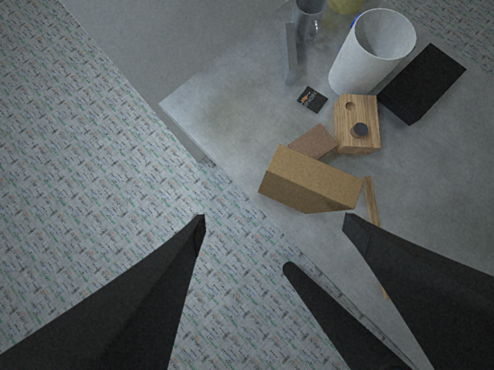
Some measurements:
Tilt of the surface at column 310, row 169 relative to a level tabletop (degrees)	0 deg
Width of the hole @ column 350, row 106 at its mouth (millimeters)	22 mm
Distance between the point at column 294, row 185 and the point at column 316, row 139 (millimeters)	203 mm
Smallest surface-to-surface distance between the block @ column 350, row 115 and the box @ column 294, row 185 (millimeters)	119 mm
